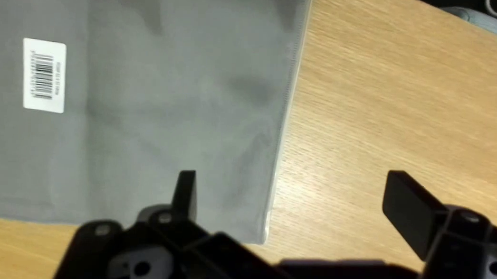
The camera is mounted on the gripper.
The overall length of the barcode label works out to 5.6 cm.
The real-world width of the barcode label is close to 3.3 cm.
